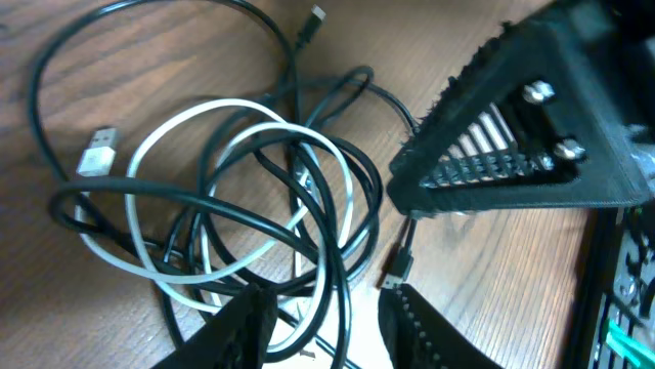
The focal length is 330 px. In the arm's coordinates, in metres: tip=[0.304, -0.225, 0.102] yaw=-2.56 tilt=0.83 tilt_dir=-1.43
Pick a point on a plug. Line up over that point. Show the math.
Plug: at (94, 167)
Going straight down, the gripper lands at: (244, 290)
Gap right in the picture ≈ -0.082 m
Gap up in the picture ≈ 0.060 m
Picture right, in the arm's axes = (cos(yaw), sin(yaw)) = (cos(-2.56), sin(-2.56)) = (-0.836, -0.549)
Picture up, in the arm's axes = (-sin(yaw), cos(yaw)) = (0.549, -0.836)
Move = gap right × picture right + gap up × picture up = -0.082 × (-0.836, -0.549) + 0.060 × (0.549, -0.836) = (0.101, -0.005) m
Target = tip + move = (0.304, -0.225) + (0.101, -0.005) = (0.405, -0.230) m
Length of the move = √(0.101² + (-0.005)²) = 0.101 m
Lined up before the move (within 0.02 m)? 0.101 ≥ 0.02, so no
